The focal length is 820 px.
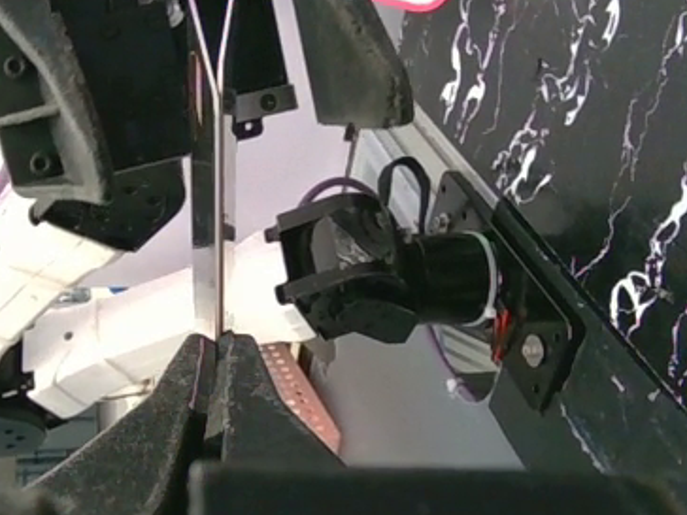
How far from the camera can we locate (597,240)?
469mm

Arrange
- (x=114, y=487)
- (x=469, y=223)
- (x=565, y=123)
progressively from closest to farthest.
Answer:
(x=114, y=487) < (x=565, y=123) < (x=469, y=223)

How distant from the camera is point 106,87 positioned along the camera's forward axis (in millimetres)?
257

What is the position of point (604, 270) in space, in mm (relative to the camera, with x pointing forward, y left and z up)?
(464, -141, -7)

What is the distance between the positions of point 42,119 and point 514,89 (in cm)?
38.0

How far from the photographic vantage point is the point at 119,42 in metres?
0.26

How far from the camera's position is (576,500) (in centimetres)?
3.4

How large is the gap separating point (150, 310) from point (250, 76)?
27.5 centimetres

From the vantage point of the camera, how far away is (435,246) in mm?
547

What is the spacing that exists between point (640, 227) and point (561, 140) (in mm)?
89

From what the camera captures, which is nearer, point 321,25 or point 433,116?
point 321,25

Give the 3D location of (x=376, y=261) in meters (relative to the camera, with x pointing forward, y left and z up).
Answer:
(0.505, -0.019, -0.002)

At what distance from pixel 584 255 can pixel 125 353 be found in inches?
11.19

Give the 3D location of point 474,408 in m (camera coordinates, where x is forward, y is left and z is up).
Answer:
(0.604, -0.093, -0.109)

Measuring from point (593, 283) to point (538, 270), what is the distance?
0.06 meters

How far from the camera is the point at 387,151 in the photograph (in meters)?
0.76

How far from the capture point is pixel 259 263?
0.52 metres

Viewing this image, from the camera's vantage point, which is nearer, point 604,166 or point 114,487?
point 114,487

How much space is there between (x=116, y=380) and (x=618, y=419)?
1.000 ft

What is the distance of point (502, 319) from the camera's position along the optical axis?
55.0 cm

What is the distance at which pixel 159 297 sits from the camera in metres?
0.52

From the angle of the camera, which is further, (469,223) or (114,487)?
(469,223)

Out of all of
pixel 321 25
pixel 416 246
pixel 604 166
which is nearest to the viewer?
pixel 321 25
